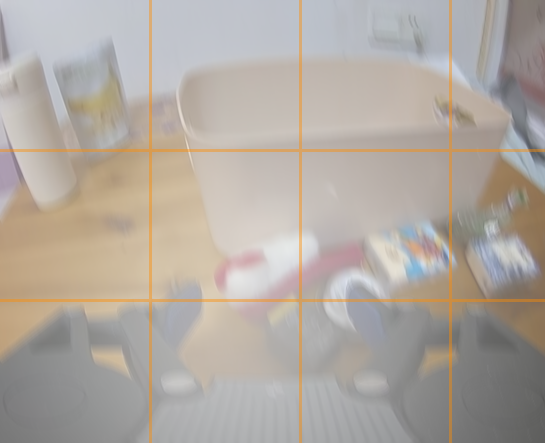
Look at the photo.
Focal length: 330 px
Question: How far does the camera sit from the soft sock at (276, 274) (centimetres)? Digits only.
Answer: 20.3

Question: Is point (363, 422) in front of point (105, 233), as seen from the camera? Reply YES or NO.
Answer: YES.

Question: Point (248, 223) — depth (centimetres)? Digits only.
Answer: 22.4

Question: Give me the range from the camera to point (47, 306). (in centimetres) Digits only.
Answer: 22.6

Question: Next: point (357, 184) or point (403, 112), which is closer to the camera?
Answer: point (357, 184)

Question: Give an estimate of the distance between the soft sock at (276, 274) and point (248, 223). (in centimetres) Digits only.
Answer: 4.3

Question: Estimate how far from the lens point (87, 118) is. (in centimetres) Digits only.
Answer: 38.3

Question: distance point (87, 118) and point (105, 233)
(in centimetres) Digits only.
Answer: 19.6

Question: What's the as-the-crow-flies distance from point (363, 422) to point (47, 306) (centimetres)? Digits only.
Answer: 27.6

